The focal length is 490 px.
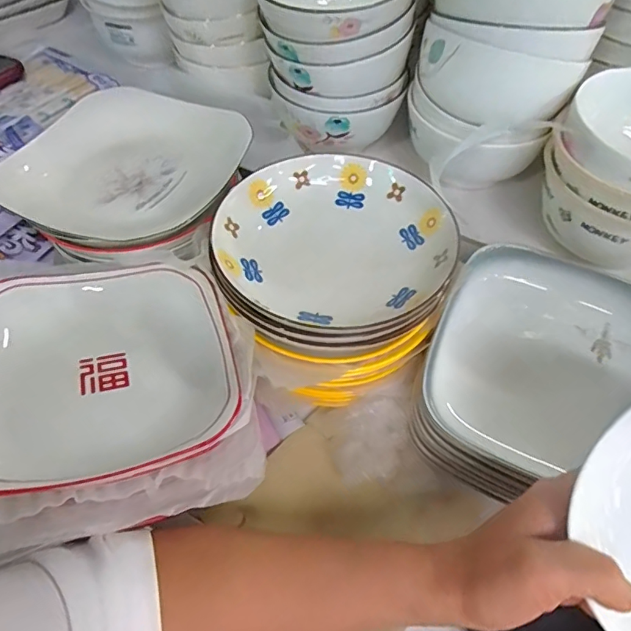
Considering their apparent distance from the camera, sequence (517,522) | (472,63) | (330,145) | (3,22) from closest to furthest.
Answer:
(517,522) → (472,63) → (330,145) → (3,22)

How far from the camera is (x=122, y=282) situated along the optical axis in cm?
38.9

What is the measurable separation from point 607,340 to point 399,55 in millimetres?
288

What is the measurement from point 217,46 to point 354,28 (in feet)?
0.532

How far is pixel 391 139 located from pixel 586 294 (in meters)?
0.246

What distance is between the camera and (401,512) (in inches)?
14.87

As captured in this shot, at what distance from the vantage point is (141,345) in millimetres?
368

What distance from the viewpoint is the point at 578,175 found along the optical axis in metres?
0.358

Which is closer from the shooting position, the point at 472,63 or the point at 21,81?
the point at 472,63

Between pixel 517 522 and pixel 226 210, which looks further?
pixel 226 210

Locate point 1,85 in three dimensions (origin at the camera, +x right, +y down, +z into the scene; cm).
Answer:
(-31.0, -22.7, 48.1)

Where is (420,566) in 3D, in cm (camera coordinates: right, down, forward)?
(5.8, 13.8, 26.8)

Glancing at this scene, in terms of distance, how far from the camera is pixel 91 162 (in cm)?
45.5

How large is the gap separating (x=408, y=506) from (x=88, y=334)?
276 mm

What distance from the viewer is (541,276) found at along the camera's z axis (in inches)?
15.52

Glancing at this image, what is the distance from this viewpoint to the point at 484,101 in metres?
0.374

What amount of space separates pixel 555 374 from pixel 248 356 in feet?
0.793

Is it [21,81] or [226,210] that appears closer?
[226,210]

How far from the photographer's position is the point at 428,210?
0.405 meters

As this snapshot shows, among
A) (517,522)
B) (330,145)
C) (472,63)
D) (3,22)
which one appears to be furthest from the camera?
(3,22)

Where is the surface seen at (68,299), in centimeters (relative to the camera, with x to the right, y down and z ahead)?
(-18.8, -1.2, 37.1)

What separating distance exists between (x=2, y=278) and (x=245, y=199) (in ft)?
0.626

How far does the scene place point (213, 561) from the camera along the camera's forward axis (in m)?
0.300
